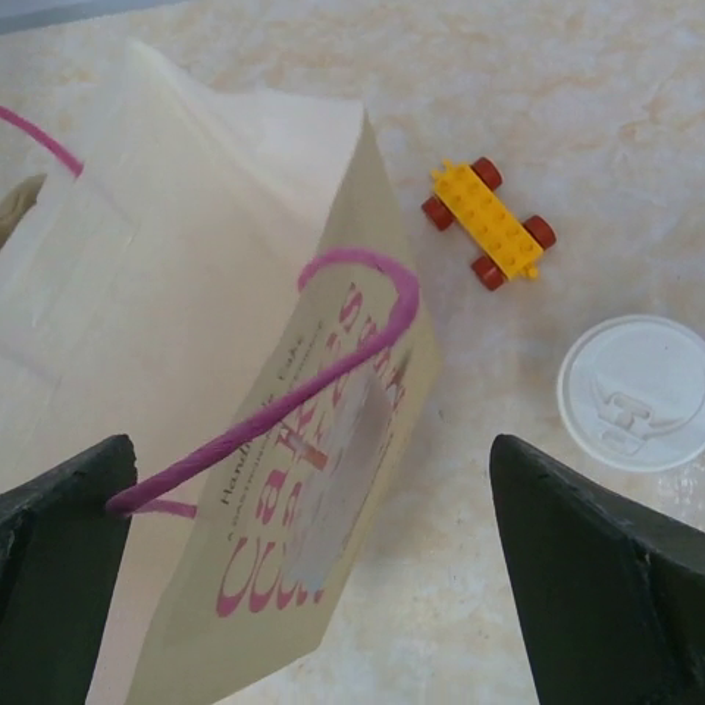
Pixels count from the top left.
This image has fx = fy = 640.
[INFO] camera range to the round white lid (millimeters): 351
[INFO] the round white lid L-R distance from jaws (millimeters): right: 178
